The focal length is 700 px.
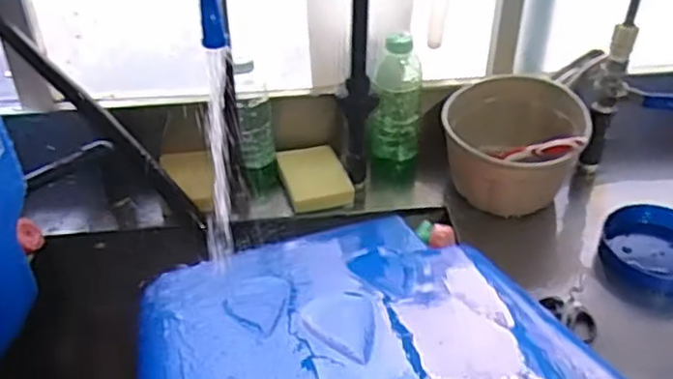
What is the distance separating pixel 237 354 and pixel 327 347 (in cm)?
6.8

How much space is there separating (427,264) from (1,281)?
1.330ft

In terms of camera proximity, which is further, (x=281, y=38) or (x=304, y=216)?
(x=281, y=38)

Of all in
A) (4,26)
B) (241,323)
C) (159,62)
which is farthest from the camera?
(159,62)

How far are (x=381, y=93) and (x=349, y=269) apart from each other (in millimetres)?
302

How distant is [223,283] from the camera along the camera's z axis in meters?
0.616

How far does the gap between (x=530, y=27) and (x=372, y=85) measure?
299 millimetres

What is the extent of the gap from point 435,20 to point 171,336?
56.8 cm

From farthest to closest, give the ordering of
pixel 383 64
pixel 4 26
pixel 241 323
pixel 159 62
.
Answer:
pixel 159 62 → pixel 4 26 → pixel 383 64 → pixel 241 323

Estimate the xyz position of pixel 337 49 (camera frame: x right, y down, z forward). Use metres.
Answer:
(0.002, -0.184, 0.919)

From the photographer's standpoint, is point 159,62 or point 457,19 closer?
point 457,19

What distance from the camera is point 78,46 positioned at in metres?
0.985

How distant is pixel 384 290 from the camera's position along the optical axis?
0.556 meters

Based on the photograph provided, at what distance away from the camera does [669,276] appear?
30.60 inches

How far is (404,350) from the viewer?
47.6 cm

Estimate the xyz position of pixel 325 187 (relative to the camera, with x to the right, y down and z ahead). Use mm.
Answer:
(-14, -3, 872)

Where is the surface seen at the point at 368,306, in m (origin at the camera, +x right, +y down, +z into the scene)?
(0.025, 0.090, 0.532)

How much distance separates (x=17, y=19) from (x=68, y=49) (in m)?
0.075

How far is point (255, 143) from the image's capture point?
0.872 m

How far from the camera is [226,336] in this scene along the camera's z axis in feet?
1.750

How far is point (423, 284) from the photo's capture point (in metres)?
0.561

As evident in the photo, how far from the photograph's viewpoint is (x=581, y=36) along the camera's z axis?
99.6cm

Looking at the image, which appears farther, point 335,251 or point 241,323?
point 335,251
